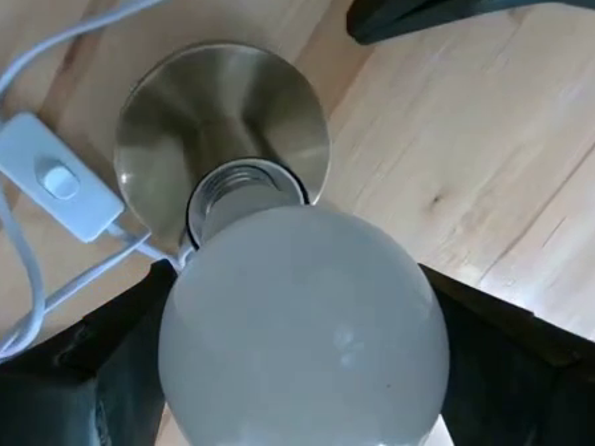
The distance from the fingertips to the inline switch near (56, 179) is 12 cm.
